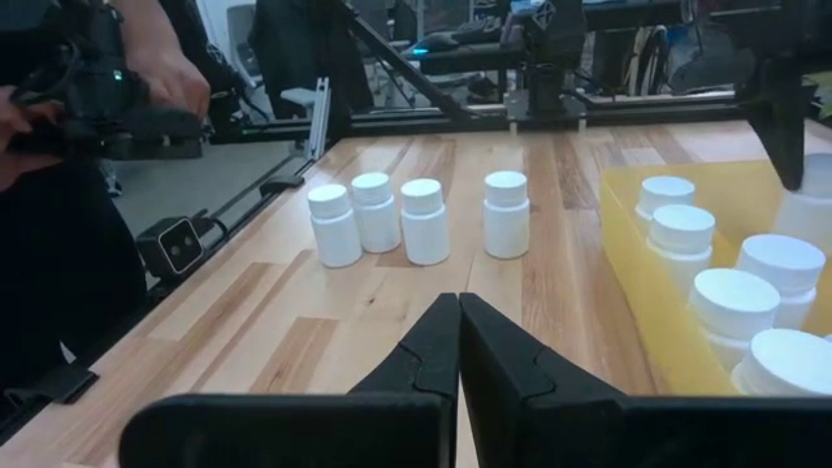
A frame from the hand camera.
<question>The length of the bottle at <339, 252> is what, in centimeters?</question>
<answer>In real life, the bottle at <339, 252> is about 7.6 cm long.</answer>
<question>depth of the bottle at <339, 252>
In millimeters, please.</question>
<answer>The camera sees the bottle at <339, 252> at a depth of 392 mm.</answer>
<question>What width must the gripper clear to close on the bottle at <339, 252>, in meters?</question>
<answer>Side to side, the width of the bottle at <339, 252> is about 0.037 m.</answer>
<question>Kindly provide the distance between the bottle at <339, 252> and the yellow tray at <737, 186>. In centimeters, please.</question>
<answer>The bottle at <339, 252> and the yellow tray at <737, 186> are 34.8 cm apart.</answer>
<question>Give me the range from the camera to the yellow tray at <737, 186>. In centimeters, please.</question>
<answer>The yellow tray at <737, 186> sits 35.0 cm from the camera.</answer>
